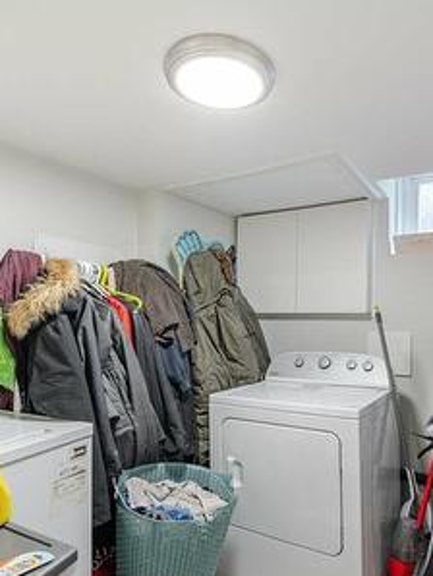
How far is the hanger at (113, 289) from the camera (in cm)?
203.7
